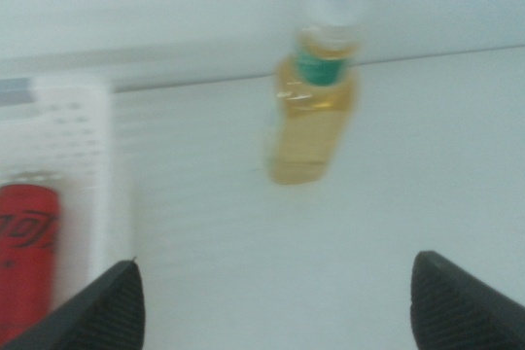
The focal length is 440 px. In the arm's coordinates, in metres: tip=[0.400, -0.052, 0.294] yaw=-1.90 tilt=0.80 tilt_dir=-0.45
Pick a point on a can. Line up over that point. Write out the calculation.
Can: pixel (18, 258)
Where the gripper would land: below the picture
Gap right in the picture ≈ -0.163 m
Gap up in the picture ≈ 0.064 m
Picture right, in the arm's axes = (cos(yaw), sin(yaw)) = (cos(-1.90), sin(-1.90)) = (-0.323, -0.946)
Picture up, in the arm's axes = (-sin(yaw), cos(yaw)) = (0.946, -0.323)
Move = gap right * picture right + gap up * picture up = -0.163 * (-0.323, -0.946) + 0.064 * (0.946, -0.323) = (0.113, 0.134) m
New position = tip + move = (0.400, -0.052) + (0.113, 0.134) = (0.513, 0.082) m
Distance to move = sqrt(0.113^2 + 0.134^2) = 0.175 m
Lined up to begin with (within 0.02 m)? 0.175 >= 0.02, so no
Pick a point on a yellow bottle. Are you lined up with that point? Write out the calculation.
Yellow bottle: pixel (307, 126)
Where the gripper would land: below the picture
Gap right in the picture ≈ 0.050 m
Gap up in the picture ≈ 0.152 m
Picture right, in the arm's axes = (cos(yaw), sin(yaw)) = (cos(-1.90), sin(-1.90)) = (-0.323, -0.946)
Picture up, in the arm's axes = (-sin(yaw), cos(yaw)) = (0.946, -0.323)
Move = gap right * picture right + gap up * picture up = 0.050 * (-0.323, -0.946) + 0.152 * (0.946, -0.323) = (0.128, -0.096) m
New position = tip + move = (0.400, -0.052) + (0.128, -0.096) = (0.528, -0.148) m
Distance to move = sqrt(0.128^2 + (-0.096)^2) = 0.160 m
Lined up (within 0.02 m)? 0.160 >= 0.02, so no
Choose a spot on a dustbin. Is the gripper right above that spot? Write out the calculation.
Dustbin: pixel (98, 126)
Where the gripper would land: below the picture
Gap right in the picture ≈ -0.109 m
Gap up in the picture ≈ 0.157 m
Picture right, in the arm's axes = (cos(yaw), sin(yaw)) = (cos(-1.90), sin(-1.90)) = (-0.323, -0.946)
Picture up, in the arm's axes = (-sin(yaw), cos(yaw)) = (0.946, -0.323)
Move = gap right * picture right + gap up * picture up = -0.109 * (-0.323, -0.946) + 0.157 * (0.946, -0.323) = (0.184, 0.052) m
New position = tip + move = (0.400, -0.052) + (0.184, 0.052) = (0.584, 0.000) m
Distance to move = sqrt(0.184^2 + 0.052^2) = 0.191 m
Lined up (within 0.02 m)? 0.191 >= 0.02, so no
